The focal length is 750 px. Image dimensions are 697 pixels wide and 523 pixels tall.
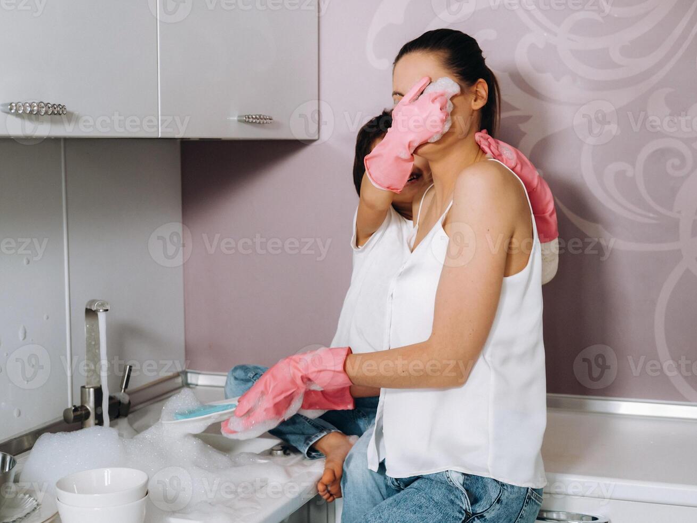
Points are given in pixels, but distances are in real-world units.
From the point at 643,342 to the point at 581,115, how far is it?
0.48m

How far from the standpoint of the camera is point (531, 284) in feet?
3.35

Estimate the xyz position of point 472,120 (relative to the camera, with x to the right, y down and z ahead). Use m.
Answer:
(0.19, -0.21, 1.12)

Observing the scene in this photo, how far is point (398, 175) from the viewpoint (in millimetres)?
1197

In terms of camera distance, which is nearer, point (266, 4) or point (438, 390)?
point (438, 390)

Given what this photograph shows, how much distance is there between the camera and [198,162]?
180cm

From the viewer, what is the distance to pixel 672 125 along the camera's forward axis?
1.49m

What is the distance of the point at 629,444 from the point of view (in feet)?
4.54

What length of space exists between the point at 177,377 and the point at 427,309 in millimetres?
951

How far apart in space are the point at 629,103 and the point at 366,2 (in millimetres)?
596

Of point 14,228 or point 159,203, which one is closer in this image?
point 14,228

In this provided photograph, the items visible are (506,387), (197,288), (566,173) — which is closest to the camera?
(506,387)

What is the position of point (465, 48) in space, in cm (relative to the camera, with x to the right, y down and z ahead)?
(17, -31, 111)

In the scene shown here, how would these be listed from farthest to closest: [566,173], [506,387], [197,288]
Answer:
[197,288] → [566,173] → [506,387]

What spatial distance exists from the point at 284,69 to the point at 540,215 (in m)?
0.62

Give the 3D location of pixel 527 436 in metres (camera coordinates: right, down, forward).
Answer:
(0.25, 0.24, 1.04)

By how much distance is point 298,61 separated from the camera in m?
1.60

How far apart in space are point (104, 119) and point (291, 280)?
0.79 meters

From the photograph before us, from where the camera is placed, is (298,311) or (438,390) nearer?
(438,390)

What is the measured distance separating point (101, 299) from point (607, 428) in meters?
1.04

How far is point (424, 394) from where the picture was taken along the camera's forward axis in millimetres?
1062

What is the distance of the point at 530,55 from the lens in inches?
60.7

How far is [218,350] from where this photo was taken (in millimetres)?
1831
